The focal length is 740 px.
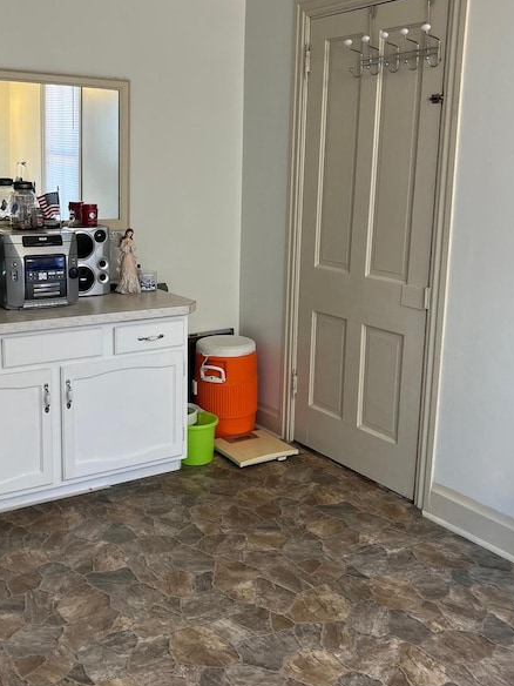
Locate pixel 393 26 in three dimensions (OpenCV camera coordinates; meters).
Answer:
(0.57, -1.32, 3.03)

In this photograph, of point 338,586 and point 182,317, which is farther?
point 182,317

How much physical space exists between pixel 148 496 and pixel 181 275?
122cm

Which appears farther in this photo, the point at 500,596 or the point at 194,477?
the point at 194,477

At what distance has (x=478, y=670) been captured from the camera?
89.4 inches

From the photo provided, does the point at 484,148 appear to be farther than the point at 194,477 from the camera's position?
No

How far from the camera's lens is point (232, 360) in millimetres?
3818

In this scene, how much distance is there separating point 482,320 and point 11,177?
6.97ft

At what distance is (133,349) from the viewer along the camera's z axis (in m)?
3.24

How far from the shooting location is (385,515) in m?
3.19

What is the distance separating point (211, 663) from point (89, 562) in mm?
716

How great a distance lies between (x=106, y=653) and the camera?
2.28m

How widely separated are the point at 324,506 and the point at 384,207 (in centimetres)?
132

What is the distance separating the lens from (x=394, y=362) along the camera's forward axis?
3.28 meters

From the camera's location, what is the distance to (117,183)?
3604 millimetres

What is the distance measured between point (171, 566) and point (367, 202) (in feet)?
5.64

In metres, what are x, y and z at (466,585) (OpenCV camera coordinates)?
(0.74, 0.85, 2.70)

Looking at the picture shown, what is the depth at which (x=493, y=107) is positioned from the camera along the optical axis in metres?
2.68

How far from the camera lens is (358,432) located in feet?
11.6

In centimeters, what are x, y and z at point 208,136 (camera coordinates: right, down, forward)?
(-26, -110, 387)

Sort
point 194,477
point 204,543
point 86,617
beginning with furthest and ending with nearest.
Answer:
1. point 194,477
2. point 204,543
3. point 86,617

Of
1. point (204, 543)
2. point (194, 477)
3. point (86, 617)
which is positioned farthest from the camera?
point (194, 477)

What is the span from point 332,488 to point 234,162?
180cm
